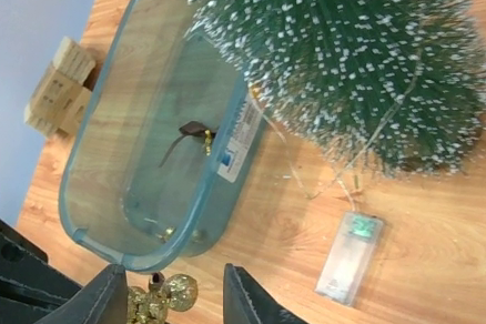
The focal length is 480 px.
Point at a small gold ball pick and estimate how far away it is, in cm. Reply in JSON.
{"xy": [180, 285], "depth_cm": 17.2}
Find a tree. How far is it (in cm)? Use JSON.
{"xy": [343, 27], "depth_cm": 17.0}
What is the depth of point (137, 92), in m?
0.65
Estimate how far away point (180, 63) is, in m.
0.64
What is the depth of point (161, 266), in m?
0.46
